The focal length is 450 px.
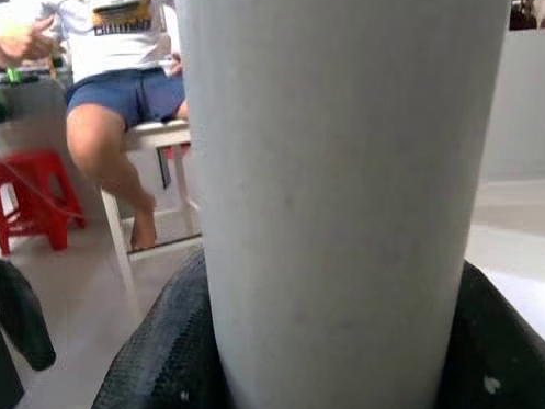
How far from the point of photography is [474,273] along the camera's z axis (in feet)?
0.24

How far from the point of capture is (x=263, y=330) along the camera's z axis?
57 millimetres

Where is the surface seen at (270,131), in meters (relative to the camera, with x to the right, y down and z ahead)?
(0.000, -0.008, 0.051)

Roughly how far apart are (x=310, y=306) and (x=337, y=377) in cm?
1.1

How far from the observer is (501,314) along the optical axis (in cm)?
6.3

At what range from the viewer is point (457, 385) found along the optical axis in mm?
62

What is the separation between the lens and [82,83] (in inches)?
46.97

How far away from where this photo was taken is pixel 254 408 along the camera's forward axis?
6.3 cm

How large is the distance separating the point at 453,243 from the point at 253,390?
0.110 feet

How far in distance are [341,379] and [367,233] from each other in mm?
20

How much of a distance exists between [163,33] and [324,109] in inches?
52.42

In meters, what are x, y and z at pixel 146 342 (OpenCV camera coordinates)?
(-0.017, 0.019, 0.061)

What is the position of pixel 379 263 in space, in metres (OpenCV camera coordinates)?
(0.013, 0.007, 0.053)

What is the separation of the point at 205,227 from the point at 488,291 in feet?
0.15

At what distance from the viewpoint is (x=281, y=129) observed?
5.1cm

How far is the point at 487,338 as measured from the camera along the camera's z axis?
60mm

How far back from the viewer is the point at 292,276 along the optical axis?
0.05m
